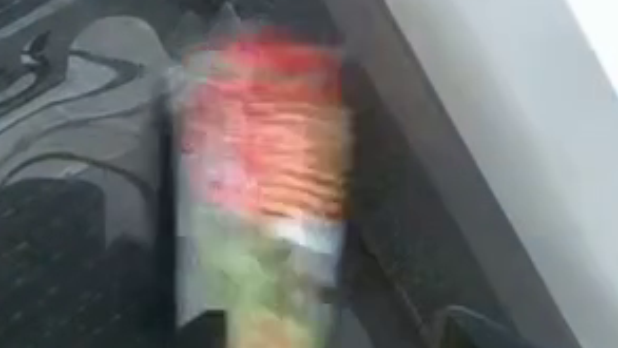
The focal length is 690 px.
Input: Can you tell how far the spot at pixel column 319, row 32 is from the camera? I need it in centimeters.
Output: 19.3 centimetres.
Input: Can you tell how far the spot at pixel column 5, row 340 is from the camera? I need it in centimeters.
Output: 15.6 centimetres.
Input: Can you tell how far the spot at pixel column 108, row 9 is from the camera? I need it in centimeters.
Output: 17.3 centimetres.
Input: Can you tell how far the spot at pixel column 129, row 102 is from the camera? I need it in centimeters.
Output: 17.3 centimetres.
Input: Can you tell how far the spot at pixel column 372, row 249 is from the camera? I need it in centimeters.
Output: 18.9 centimetres.
